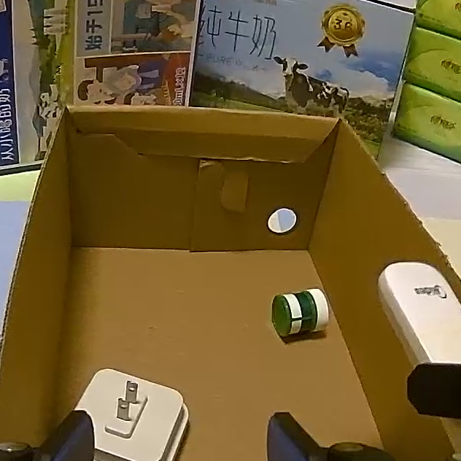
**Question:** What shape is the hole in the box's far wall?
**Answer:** The hole is round.

**Question:** Would a 3 inches slot accommodate the small green-and-white cylindrical jar at 300,311 widthwise? (Y/N)
**Answer:** Y

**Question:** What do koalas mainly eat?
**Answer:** Eucalyptus leaves

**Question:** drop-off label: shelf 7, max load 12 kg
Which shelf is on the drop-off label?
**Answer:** The label says shelf 7.

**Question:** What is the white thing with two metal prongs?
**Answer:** It is a plug adapter.

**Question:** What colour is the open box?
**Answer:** Brown

**Question:** Between the white plug adapter at 137,437 and the open cardboard box at 196,295, which is nearer the lens? Tell me briefly.
**Answer:** The white plug adapter is closest.

